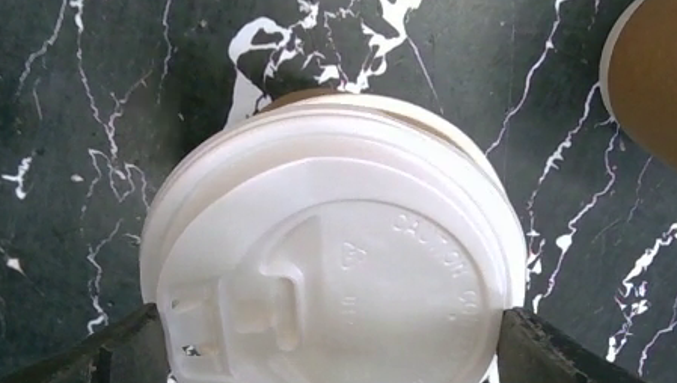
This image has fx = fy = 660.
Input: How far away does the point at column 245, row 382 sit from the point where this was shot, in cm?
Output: 14.6 centimeters
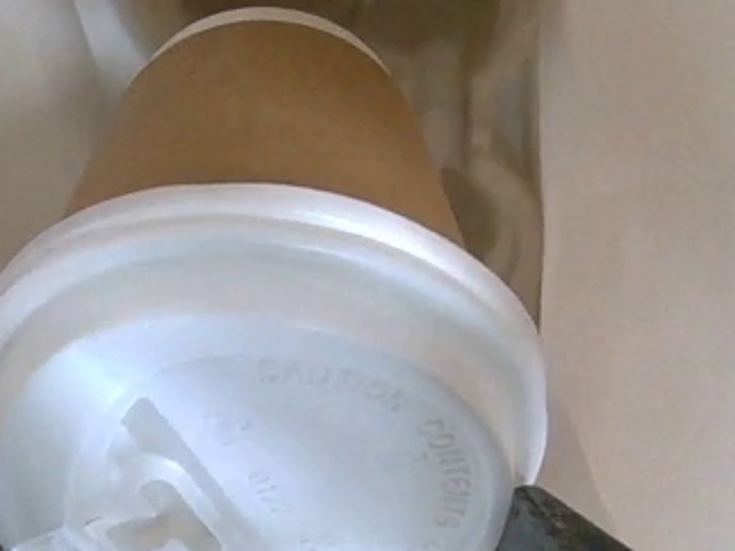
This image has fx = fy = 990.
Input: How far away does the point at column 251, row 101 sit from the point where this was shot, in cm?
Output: 16.1 centimeters
